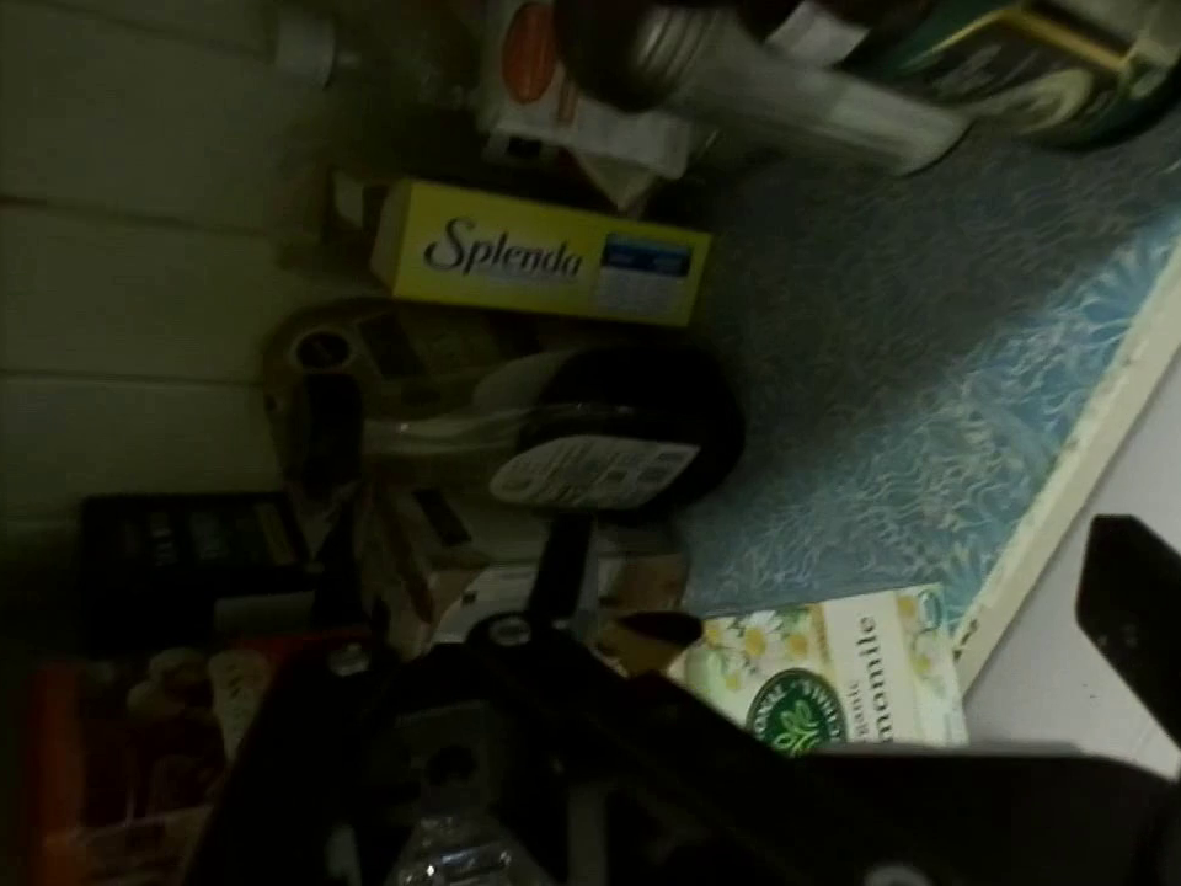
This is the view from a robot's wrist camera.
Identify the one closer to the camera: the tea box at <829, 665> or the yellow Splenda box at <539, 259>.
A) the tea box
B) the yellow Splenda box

A)

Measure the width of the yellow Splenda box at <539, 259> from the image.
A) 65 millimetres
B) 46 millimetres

B)

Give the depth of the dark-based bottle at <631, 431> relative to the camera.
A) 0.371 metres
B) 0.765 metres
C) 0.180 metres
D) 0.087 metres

A)

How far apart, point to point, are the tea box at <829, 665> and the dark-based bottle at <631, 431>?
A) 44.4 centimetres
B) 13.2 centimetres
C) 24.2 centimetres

B)

